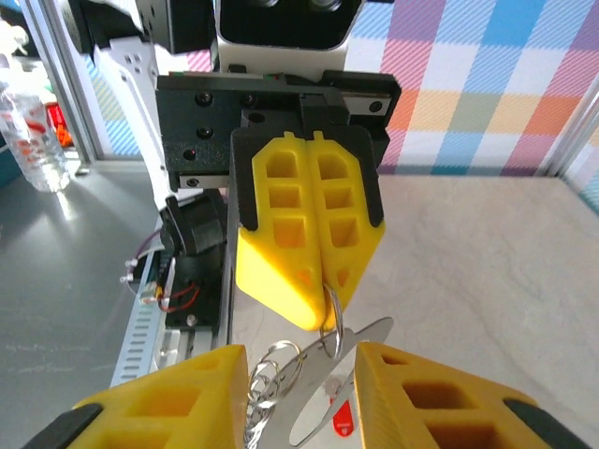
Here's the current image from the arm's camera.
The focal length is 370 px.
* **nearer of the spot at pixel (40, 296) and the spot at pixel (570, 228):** The spot at pixel (40, 296).
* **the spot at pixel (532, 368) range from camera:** 47.3 cm.
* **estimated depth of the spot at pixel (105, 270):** 54.0 cm.
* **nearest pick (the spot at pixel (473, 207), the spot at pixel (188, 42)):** The spot at pixel (188, 42).
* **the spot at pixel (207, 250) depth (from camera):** 47.4 cm.
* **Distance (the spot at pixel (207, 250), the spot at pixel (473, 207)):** 52.4 cm.
